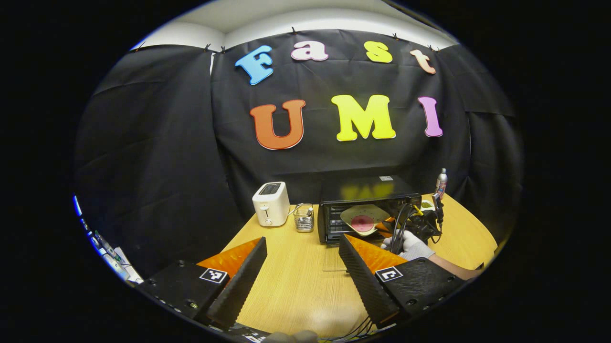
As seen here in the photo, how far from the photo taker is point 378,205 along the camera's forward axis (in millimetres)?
379

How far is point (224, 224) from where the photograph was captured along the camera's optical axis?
761mm

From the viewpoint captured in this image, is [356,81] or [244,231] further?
[356,81]

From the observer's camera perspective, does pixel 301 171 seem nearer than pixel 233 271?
No

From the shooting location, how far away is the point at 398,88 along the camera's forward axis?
0.604 metres

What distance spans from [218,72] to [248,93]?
306mm

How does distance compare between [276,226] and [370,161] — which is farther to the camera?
[370,161]

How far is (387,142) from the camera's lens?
0.692 meters

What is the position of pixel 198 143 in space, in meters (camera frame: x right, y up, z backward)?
(-0.527, 0.182, -0.611)

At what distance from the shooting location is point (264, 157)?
0.782 m

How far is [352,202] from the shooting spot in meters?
0.387

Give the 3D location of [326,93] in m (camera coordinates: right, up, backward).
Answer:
(0.116, 0.478, -0.674)

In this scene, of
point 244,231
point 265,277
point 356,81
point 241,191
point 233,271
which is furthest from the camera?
point 241,191

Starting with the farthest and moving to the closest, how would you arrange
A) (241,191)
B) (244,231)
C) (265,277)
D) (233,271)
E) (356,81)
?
(241,191), (356,81), (244,231), (265,277), (233,271)

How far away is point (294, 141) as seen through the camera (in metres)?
0.753

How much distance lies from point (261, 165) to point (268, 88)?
0.491 metres

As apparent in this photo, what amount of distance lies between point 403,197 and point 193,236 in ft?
3.000

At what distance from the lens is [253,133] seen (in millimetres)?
757

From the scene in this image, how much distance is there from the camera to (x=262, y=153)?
77.7cm

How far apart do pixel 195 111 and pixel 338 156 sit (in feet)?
2.593

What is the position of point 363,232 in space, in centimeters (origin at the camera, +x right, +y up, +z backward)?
(17.8, -19.3, -40.0)

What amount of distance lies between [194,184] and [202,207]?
0.147 metres

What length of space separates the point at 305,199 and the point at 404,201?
0.539 m
